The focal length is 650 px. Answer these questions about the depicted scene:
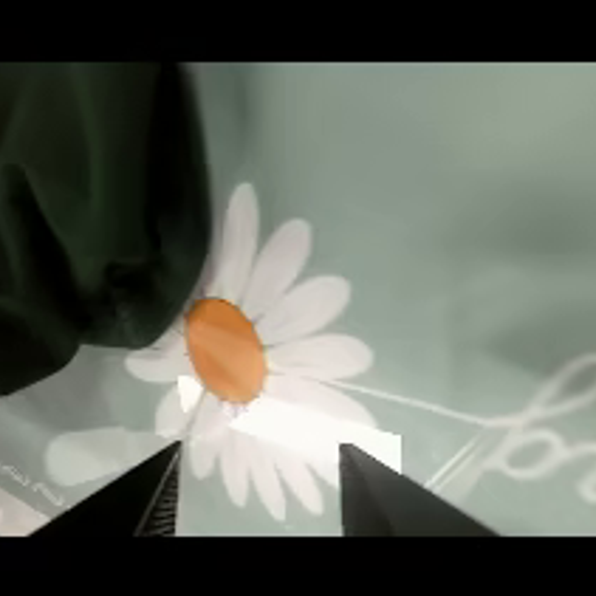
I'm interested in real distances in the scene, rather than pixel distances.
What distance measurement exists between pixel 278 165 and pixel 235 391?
85 mm

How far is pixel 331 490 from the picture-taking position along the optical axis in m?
0.216

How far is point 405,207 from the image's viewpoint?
0.170 m

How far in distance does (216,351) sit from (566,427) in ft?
0.395

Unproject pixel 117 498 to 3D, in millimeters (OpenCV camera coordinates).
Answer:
(-41, 46, 144)

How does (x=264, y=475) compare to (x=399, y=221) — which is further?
(x=264, y=475)

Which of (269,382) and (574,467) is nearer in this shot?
(574,467)

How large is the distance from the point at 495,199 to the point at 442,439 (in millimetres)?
68

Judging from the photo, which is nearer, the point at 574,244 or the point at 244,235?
the point at 574,244

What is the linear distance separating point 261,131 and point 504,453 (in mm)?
112

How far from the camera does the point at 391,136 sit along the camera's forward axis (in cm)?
16.7

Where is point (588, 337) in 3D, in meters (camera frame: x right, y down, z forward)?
(0.065, 0.009, 0.149)

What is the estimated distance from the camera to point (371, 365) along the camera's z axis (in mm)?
190

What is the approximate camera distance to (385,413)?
192 mm

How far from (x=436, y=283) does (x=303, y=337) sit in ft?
0.167

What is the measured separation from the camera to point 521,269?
0.507 ft

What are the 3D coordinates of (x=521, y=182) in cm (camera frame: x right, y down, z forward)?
(5.0, -2.6, 15.0)

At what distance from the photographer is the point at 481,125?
15.2 centimetres

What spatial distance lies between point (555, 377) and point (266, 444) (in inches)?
4.28

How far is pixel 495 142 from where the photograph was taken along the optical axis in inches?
5.96

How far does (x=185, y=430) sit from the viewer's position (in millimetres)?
262
